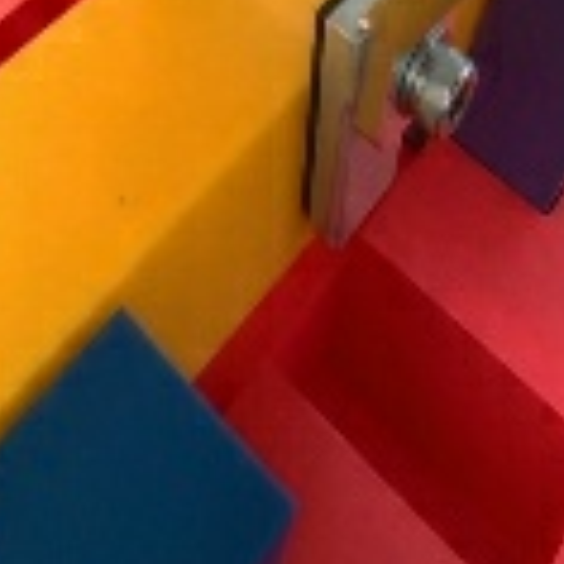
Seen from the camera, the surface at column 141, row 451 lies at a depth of 0.088 m.
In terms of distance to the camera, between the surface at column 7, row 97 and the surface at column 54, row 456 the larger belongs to the surface at column 7, row 97.
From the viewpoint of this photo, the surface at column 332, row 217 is 0.130 m away.
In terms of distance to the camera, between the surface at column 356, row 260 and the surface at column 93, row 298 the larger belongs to the surface at column 356, row 260.
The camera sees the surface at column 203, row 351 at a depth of 0.126 m.
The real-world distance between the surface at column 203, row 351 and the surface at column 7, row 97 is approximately 0.044 m.
